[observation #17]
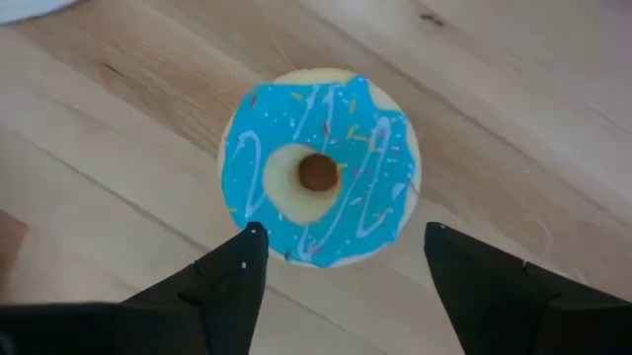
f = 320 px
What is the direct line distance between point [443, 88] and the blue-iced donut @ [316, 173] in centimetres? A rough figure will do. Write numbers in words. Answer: Seven centimetres.
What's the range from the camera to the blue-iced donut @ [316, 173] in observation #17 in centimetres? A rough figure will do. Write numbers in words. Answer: Thirteen centimetres.
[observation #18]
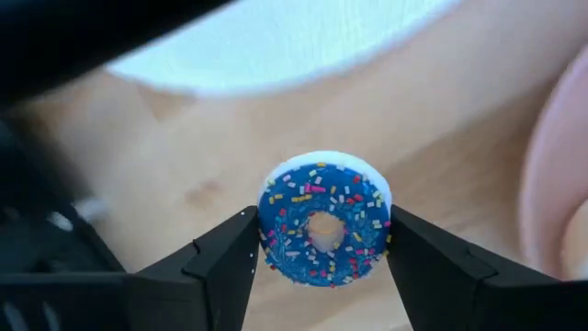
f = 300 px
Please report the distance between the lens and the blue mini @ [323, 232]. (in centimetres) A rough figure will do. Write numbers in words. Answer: Ten centimetres.
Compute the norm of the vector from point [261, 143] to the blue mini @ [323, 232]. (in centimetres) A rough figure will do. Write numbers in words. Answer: Nine centimetres.
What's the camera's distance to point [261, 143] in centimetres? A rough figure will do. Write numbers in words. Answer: Seventeen centimetres.
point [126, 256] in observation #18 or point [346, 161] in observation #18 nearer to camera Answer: Point [346, 161] in observation #18.
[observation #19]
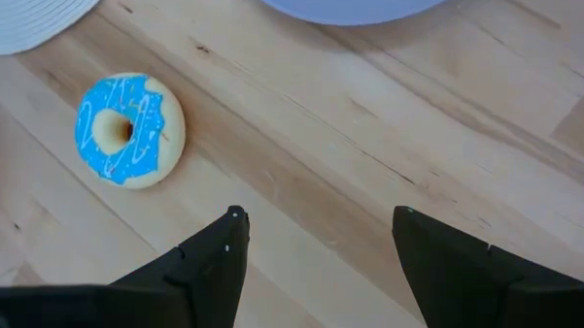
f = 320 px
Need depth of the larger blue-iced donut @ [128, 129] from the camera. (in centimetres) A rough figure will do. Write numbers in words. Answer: Twenty-three centimetres.
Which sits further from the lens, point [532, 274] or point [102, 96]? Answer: Point [102, 96].
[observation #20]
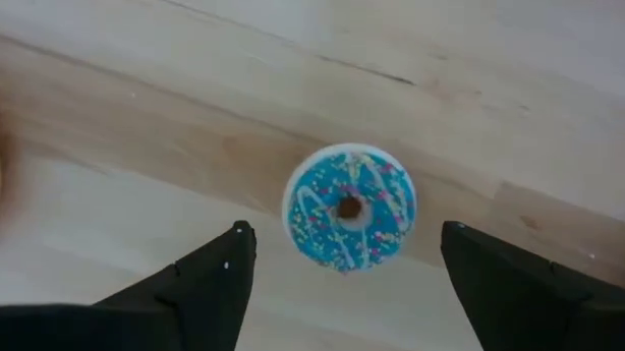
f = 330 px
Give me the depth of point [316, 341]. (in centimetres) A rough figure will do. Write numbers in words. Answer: Fifteen centimetres.
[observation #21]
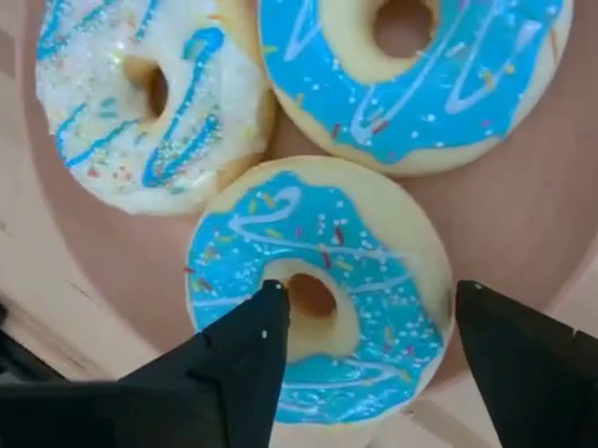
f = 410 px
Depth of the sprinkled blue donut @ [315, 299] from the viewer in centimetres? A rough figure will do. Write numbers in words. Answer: Eleven centimetres.
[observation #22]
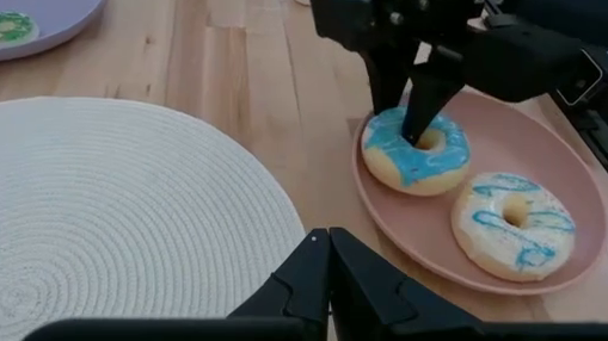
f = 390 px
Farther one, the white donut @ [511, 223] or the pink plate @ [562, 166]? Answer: The pink plate.
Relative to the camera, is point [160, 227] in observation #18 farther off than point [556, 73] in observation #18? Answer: Yes.
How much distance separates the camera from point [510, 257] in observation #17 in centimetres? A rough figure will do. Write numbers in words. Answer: Eight centimetres.
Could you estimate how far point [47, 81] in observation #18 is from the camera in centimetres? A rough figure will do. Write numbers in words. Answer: Nineteen centimetres.
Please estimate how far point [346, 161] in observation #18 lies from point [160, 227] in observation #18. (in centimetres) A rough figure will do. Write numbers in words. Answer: Sixteen centimetres.
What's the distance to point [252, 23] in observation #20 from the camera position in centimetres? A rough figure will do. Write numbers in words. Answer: Twelve centimetres.
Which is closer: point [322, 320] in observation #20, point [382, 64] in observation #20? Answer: Point [382, 64] in observation #20.
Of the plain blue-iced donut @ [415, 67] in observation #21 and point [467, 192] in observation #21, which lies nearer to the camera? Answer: The plain blue-iced donut @ [415, 67] in observation #21.
